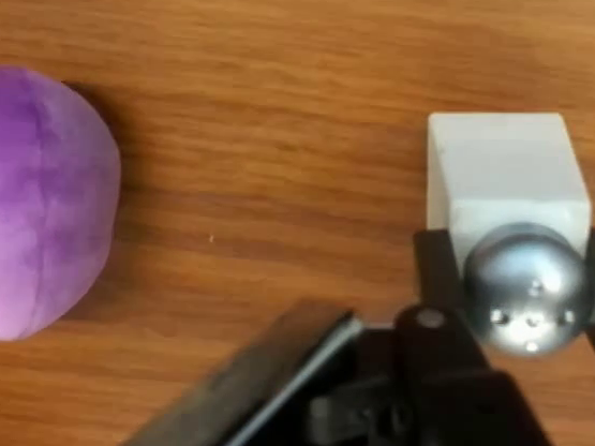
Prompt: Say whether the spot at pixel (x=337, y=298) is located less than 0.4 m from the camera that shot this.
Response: yes

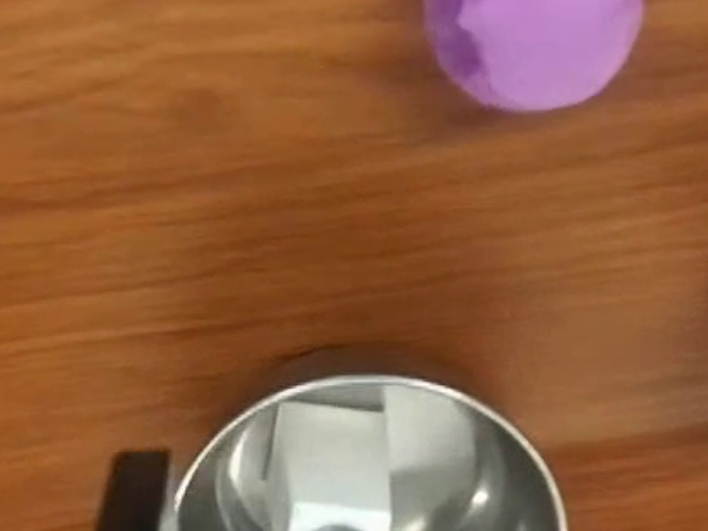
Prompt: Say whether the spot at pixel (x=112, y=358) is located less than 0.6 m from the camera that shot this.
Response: yes

